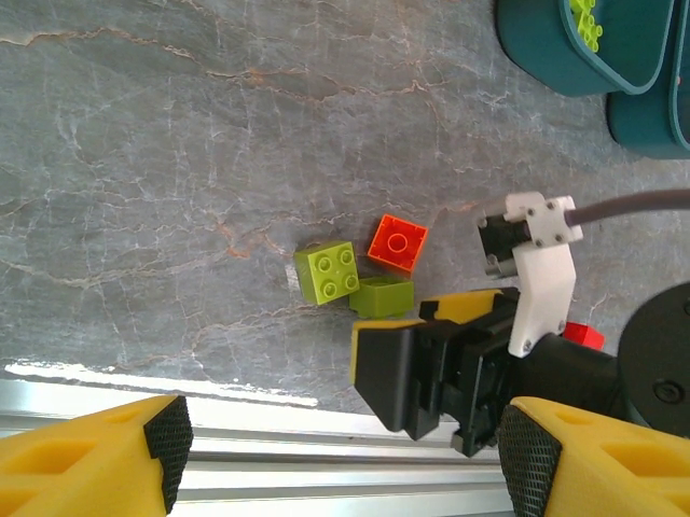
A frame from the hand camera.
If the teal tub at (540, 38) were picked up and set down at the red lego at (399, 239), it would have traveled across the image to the left.
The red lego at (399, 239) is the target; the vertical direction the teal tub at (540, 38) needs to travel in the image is down.
